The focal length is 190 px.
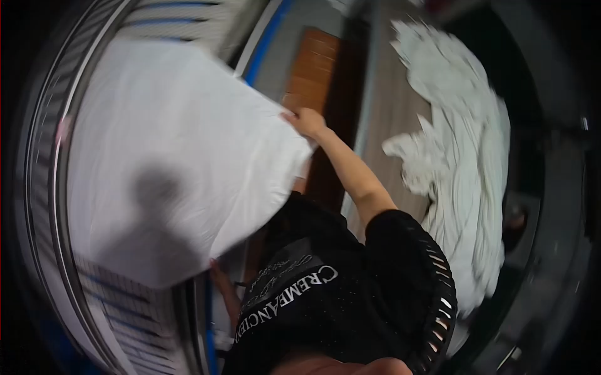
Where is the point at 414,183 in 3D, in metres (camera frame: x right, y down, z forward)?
(0.562, -0.047, 0.864)

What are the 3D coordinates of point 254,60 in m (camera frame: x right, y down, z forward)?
(-0.170, -0.461, 0.538)

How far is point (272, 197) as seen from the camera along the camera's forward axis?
20.78 inches

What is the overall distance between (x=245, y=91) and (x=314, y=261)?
41.4 centimetres

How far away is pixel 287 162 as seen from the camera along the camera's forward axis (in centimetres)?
51.0

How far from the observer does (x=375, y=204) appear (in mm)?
355

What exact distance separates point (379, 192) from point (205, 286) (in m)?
0.64

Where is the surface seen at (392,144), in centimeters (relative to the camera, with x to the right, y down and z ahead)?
(42.6, -23.2, 84.0)

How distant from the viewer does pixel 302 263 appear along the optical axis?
0.28 meters

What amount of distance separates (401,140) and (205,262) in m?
0.96

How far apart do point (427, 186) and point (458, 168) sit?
24.3 cm

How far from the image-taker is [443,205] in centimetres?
86.5

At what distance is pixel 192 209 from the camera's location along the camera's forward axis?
0.38m

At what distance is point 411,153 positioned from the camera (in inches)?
33.42

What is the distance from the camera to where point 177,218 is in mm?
345

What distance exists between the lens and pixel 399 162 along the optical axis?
0.86 metres

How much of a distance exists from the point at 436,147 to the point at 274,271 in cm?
103.0
